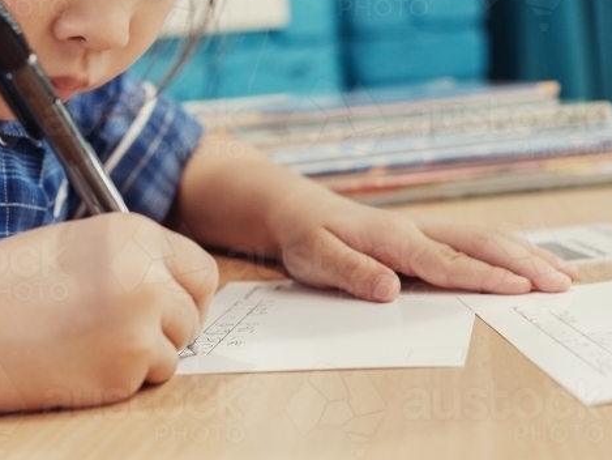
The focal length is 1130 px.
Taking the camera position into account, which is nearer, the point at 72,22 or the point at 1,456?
the point at 1,456

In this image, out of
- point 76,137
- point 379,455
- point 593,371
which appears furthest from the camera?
point 76,137

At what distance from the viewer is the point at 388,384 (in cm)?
44

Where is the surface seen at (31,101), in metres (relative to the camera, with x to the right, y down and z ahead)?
(-0.13, -0.06, 0.54)

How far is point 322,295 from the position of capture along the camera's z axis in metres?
0.63

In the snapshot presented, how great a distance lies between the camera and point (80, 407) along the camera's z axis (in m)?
0.44

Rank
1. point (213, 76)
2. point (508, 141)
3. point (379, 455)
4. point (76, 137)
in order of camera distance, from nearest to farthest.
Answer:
point (379, 455)
point (76, 137)
point (508, 141)
point (213, 76)

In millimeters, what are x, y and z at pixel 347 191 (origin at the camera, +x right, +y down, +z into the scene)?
(33, -31, 910)

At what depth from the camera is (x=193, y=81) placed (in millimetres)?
2002

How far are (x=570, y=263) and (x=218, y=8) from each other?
715 mm

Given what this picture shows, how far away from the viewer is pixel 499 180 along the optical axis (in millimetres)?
919

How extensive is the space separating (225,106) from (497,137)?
24.2 inches

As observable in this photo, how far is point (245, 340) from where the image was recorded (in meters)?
0.53

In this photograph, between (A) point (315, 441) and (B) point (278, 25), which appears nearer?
(A) point (315, 441)

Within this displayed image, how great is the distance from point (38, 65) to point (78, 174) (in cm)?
6

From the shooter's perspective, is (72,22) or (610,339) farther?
(72,22)

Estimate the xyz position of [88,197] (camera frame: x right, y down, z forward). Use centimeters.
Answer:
(-11, -2, 56)

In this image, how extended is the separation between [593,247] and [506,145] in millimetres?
265

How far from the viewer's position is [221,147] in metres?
0.94

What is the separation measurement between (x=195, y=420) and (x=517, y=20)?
6.04 feet

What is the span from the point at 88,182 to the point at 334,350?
0.50 feet

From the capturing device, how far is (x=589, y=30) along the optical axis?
2.09m

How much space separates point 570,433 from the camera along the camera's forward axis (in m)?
0.37
